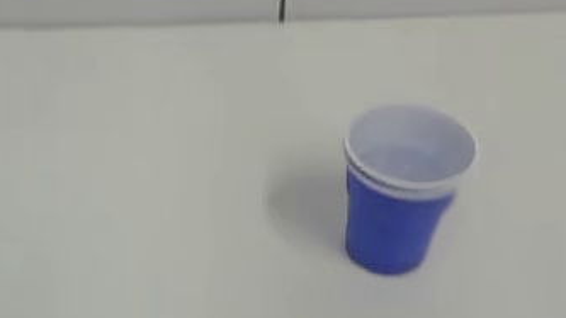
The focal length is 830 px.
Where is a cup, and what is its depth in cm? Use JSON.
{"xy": [408, 153], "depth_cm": 47.0}
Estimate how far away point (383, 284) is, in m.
0.474
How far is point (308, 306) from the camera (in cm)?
46.2
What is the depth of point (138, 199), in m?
0.513
